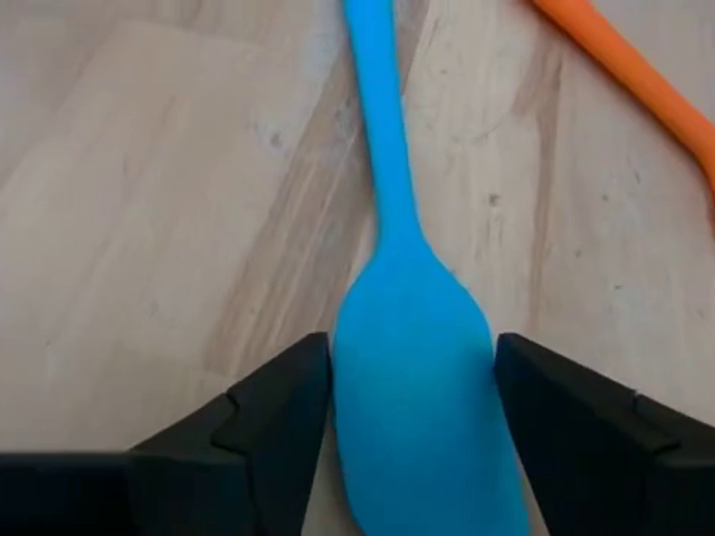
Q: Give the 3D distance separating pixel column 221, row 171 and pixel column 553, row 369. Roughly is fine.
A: Approx. 0.10 meters.
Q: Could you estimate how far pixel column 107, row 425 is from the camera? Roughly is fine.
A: Approx. 0.11 meters.
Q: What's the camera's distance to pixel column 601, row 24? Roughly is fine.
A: Approx. 0.15 meters.
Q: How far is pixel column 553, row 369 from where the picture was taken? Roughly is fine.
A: Approx. 0.08 meters.
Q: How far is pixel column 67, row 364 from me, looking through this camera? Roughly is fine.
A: Approx. 0.11 meters.
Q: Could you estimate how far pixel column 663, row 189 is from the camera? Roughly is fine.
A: Approx. 0.14 meters.
